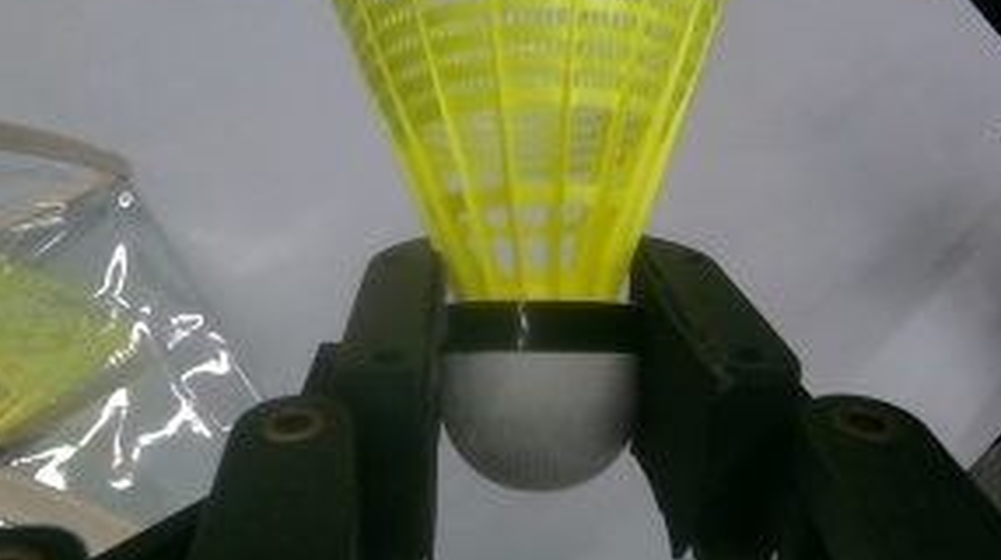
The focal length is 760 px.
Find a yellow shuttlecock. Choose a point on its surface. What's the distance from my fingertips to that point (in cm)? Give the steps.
Where the fingertips would meet: pixel (531, 299), depth ≈ 11.2 cm
Yellow shuttlecock: pixel (47, 344), depth ≈ 29.2 cm
Ahead = object depth - fingertip depth = 29.2 - 11.2 = 18.0 cm
Right of the fingertips ≈ -17.0 cm
Down from the fingertips ≈ 2.8 cm
Straight-line distance = sqrt(ahead^2 + right^2 + down^2) = sqrt(18.0^2 + (-17.0)^2 + 2.8^2) = 24.9 cm
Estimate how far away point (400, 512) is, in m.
0.077
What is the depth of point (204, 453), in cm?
31.9
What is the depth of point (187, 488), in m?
0.313
